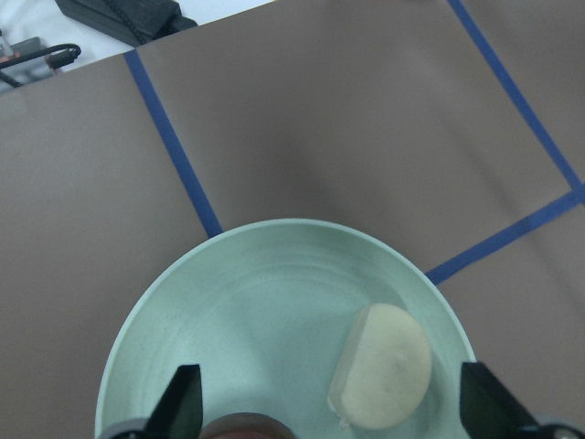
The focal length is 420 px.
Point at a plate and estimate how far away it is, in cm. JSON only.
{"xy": [259, 305], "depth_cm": 25.1}
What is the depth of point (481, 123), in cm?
31.2
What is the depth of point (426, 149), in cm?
30.0
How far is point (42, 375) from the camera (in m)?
0.232
